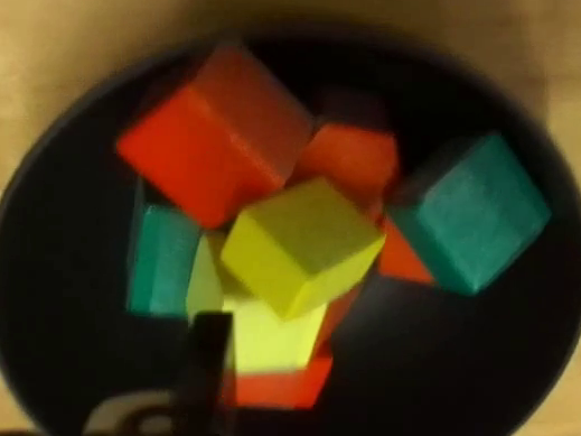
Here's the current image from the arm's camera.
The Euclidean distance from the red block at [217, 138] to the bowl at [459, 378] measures 12.3 cm.
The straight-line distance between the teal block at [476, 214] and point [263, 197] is 6.1 cm.
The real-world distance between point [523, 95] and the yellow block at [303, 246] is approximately 10.1 cm.
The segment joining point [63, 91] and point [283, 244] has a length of 9.4 cm.
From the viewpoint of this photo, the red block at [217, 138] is 21.8 cm away.
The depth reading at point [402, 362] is 29.1 cm.
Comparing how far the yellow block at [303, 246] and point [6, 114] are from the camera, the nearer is the yellow block at [303, 246].
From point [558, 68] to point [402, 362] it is 11.3 cm.
